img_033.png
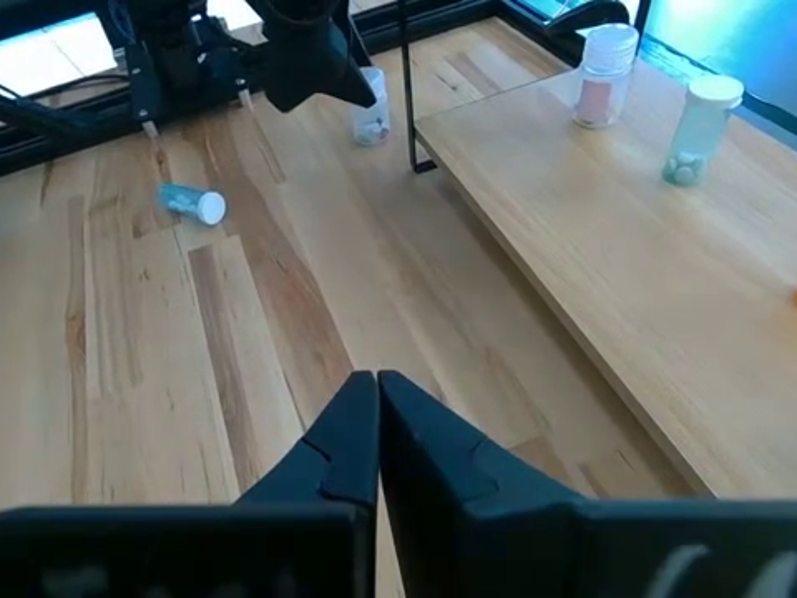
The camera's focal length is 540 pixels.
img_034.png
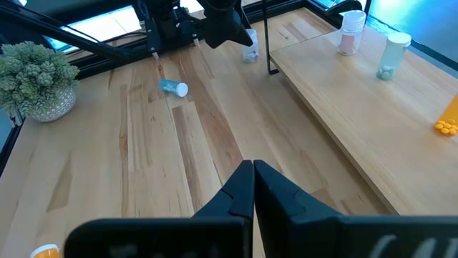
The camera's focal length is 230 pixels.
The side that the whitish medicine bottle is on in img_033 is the right.
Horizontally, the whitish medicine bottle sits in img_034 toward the right.
